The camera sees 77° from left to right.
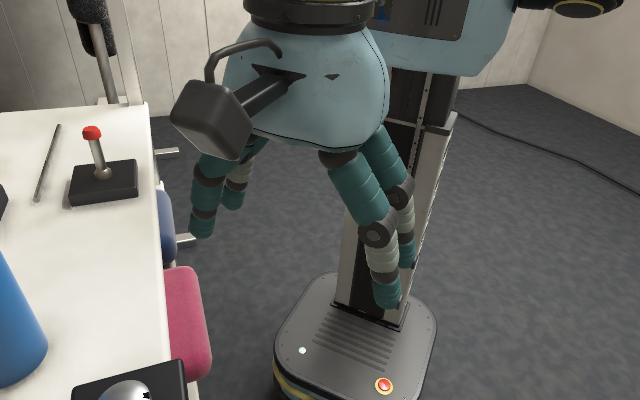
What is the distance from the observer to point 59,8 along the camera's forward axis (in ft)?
7.828

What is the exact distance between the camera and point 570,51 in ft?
11.647

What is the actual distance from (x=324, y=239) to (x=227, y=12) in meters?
1.763

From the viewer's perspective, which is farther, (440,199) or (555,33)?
(555,33)

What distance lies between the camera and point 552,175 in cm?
255.7

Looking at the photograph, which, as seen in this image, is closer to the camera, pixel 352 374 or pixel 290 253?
pixel 352 374

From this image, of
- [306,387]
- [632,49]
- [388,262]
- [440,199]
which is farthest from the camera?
[632,49]

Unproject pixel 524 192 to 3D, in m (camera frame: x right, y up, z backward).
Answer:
(1.195, 0.044, -2.374)

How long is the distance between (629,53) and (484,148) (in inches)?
58.28

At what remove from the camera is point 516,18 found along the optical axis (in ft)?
11.694

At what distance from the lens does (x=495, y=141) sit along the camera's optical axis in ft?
9.555

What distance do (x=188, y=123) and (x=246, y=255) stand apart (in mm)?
1726

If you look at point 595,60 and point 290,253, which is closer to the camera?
point 290,253

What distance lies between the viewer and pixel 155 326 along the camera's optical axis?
469 millimetres

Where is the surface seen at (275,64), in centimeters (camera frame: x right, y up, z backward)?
(-1.9, 5.9, -17.6)

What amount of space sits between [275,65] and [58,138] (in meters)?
0.812

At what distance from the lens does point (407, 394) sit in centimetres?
106.7

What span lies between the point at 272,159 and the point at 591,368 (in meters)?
1.864

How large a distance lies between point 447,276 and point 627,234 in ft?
3.581

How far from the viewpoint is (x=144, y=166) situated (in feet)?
2.465

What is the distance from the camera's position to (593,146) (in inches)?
115.61

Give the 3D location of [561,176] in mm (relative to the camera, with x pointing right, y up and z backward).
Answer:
(1518, 148, -2553)

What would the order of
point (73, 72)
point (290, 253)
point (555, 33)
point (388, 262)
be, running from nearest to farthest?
1. point (388, 262)
2. point (290, 253)
3. point (73, 72)
4. point (555, 33)
